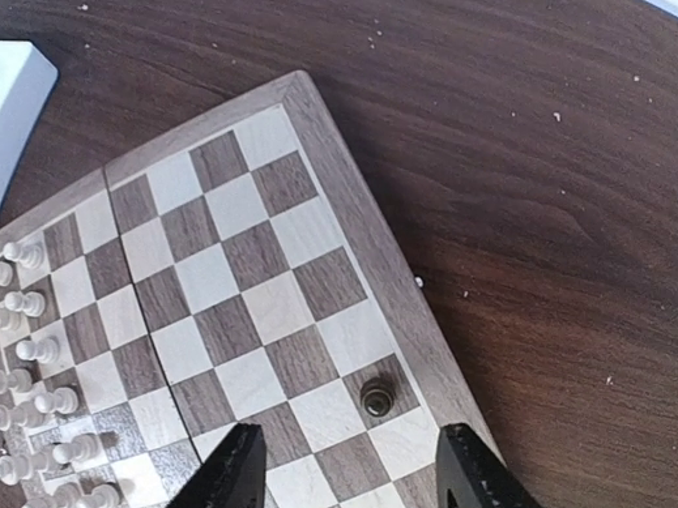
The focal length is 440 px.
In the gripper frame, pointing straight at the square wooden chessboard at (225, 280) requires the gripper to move down.
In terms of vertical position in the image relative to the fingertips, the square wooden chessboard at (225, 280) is further up.
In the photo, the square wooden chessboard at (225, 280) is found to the left of the gripper.
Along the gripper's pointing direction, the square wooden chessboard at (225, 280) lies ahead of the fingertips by 13 cm.
